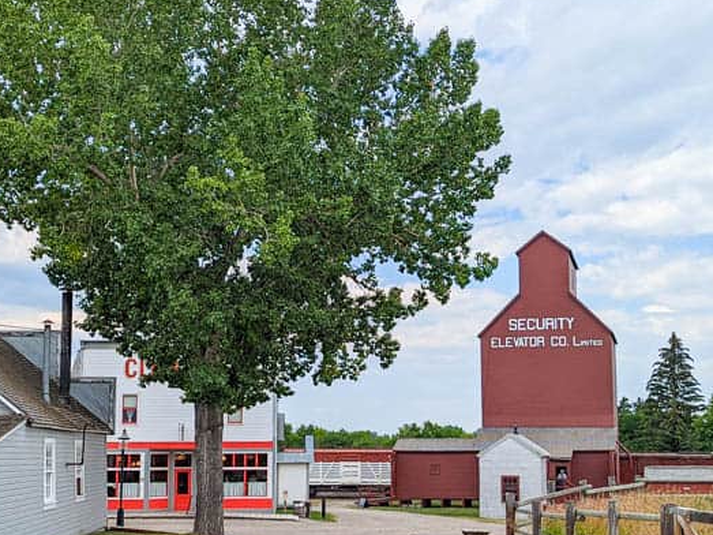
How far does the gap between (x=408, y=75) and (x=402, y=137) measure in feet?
10.1

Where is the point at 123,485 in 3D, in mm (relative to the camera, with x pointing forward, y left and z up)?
(48384, 10812, -10090)

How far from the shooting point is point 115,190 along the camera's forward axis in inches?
1172

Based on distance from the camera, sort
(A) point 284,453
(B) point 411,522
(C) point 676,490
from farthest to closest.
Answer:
(A) point 284,453 > (B) point 411,522 > (C) point 676,490

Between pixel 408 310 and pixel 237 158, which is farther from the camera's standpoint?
pixel 408 310

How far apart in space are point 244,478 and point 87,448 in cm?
1890

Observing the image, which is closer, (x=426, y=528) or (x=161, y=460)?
(x=426, y=528)

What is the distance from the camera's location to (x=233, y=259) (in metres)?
30.3

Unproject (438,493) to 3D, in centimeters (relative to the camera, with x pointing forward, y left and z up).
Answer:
(5739, -451, -1245)

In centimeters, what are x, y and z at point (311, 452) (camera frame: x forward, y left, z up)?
(5587, 241, -990)

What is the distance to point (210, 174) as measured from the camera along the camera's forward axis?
30.2 metres

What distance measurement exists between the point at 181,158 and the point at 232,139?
161 inches

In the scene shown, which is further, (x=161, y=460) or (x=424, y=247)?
(x=161, y=460)

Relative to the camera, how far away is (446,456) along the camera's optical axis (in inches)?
2269

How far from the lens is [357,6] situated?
32.1 meters

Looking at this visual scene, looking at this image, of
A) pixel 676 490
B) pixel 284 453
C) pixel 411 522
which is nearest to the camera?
pixel 676 490

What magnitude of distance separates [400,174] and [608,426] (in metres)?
28.5

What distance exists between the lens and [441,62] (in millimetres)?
31894

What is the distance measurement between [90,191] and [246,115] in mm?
5331

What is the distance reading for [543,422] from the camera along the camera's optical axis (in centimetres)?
5444

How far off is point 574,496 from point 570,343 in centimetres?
2672

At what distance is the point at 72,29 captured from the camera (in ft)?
94.5

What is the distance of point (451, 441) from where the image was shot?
58981 millimetres
